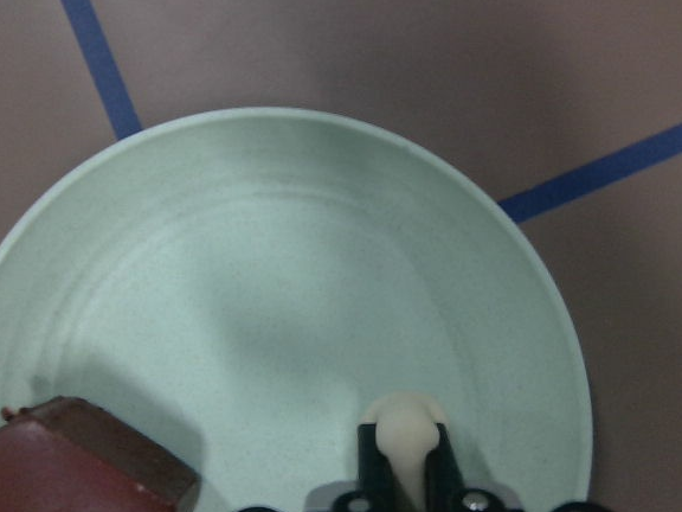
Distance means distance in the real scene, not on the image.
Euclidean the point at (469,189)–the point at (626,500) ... 12 cm.
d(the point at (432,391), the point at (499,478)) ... 3 cm.
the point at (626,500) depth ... 19 cm.
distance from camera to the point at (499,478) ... 18 cm.
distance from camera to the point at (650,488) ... 19 cm.
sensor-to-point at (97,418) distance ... 18 cm.
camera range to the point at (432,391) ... 19 cm.
